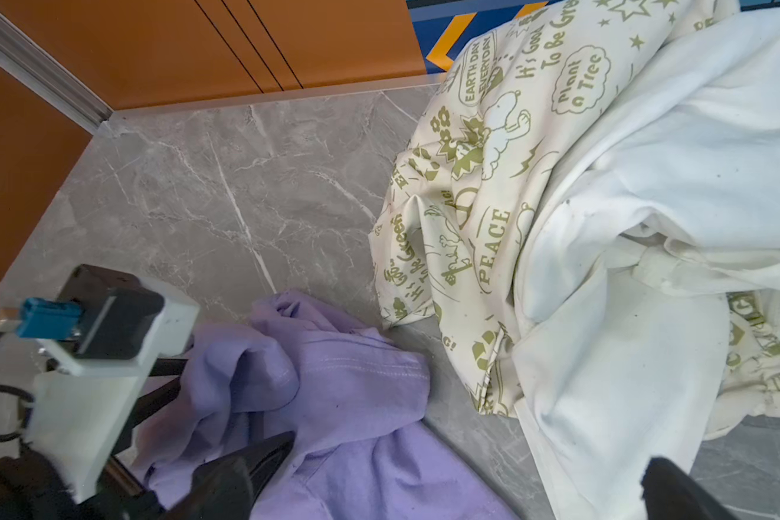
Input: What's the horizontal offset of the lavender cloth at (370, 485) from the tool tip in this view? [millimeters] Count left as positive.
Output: 54
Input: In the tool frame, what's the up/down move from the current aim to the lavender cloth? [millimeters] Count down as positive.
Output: 194
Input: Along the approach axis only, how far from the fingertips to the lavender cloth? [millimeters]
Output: 132
